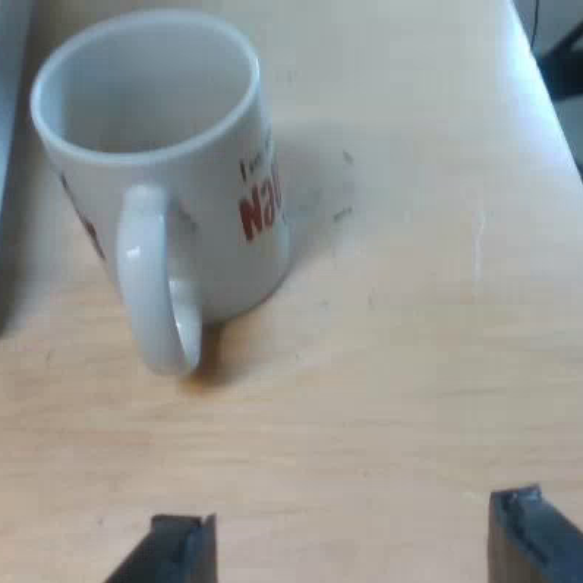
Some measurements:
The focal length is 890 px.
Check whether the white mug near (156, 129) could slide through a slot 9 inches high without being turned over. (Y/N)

Y

